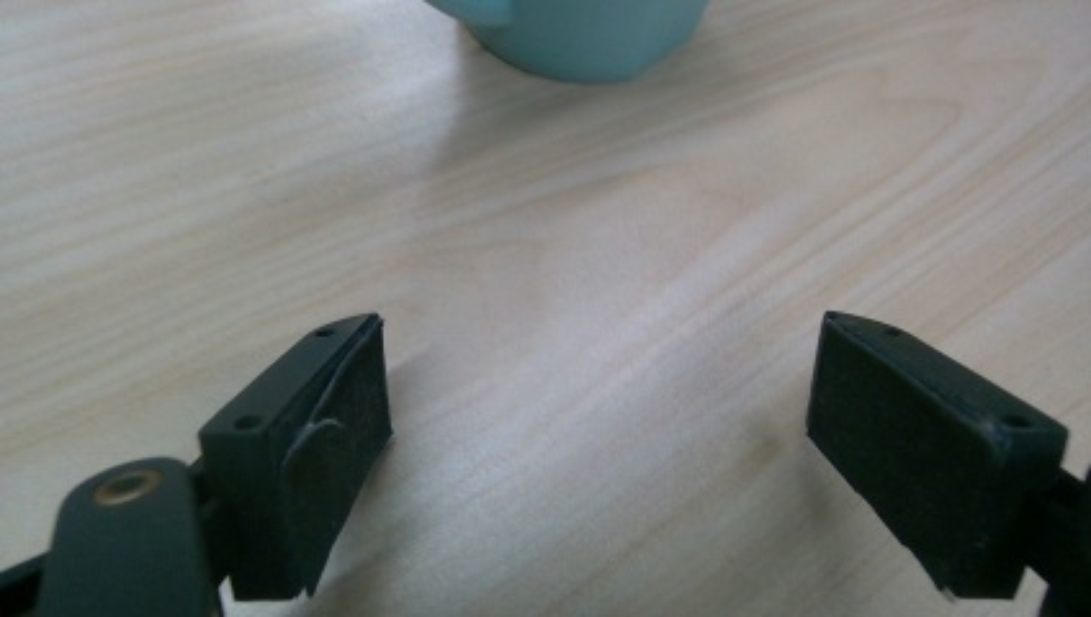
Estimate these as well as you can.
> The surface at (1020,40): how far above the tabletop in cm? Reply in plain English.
Relative to the tabletop, the height of the surface at (1020,40) is 0.0 centimetres.
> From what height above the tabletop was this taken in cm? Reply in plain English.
The lens's height over the tabletop is 10.5 centimetres.
